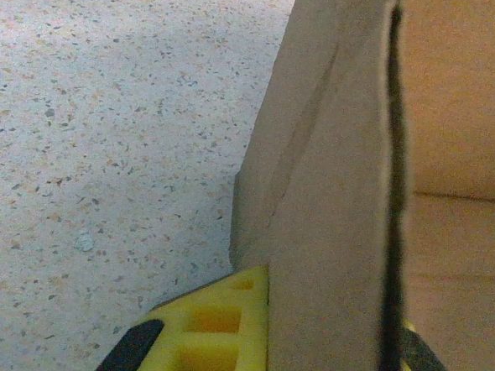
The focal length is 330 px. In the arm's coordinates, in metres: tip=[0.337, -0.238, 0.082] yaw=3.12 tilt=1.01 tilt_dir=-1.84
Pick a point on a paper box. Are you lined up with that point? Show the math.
Paper box: pixel (335, 178)
Spot straight below the gripper: (272, 289)
Gap right in the image ≈ -0.006 m (measured in the arm's xy plane; from this camera angle, the point appears right of the landing spot)
Gap up in the image ≈ 0.012 m
Image right, in the arm's axes = (cos(yaw), sin(yaw)) = (cos(3.12), sin(3.12)) = (-1.000, 0.022)
Image up, in the arm's axes = (-sin(yaw), cos(yaw)) = (-0.022, -1.000)
Move = gap right × image right + gap up × image up = -0.006 × (-1.000, 0.022) + 0.012 × (-0.022, -1.000) = (0.006, -0.012) m
Goal = tip + move = (0.337, -0.238) + (0.006, -0.012) = (0.343, -0.250) m
Length of the move = √(0.006² + (-0.012)²) = 0.013 m
Lined up (within 0.02 m)? 0.013 < 0.02, so yes
